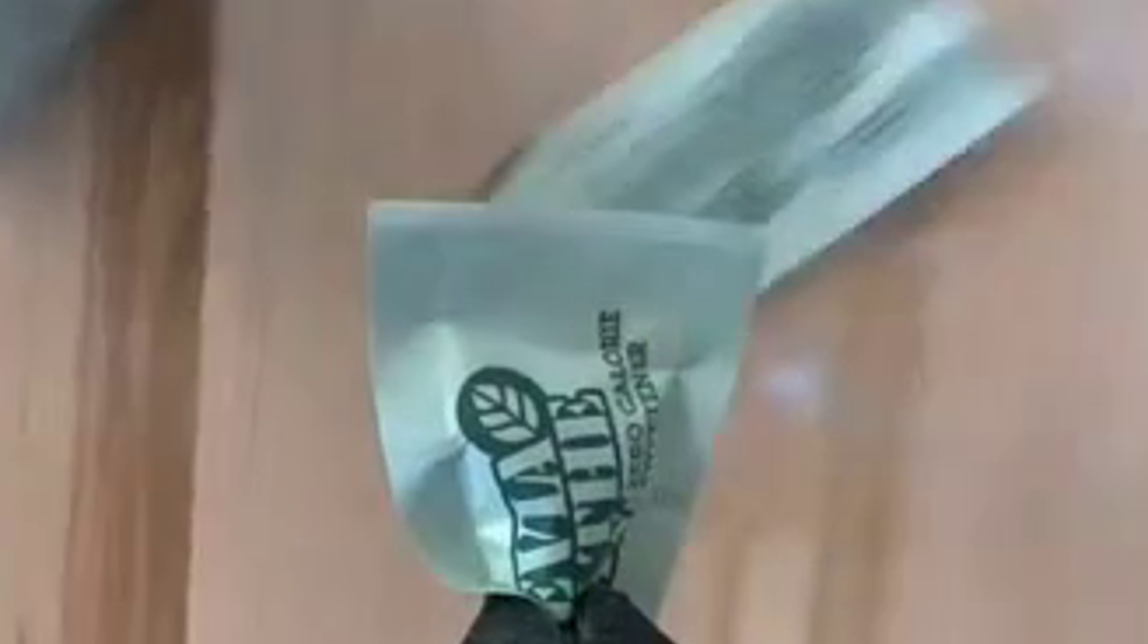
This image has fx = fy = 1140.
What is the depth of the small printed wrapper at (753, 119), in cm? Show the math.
True size ≈ 3.3 cm
Opposite edges: (692, 32), (837, 238)
Size in pixels = sqrt((837 - 692)^2 + (238 - 32)^2) = 252 px
Depth = focal length * true size / size in pixels = 1140 * 3.3 / 252 = 14.9 cm
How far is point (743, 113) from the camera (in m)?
0.147
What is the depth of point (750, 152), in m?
0.147
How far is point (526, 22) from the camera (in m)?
0.149
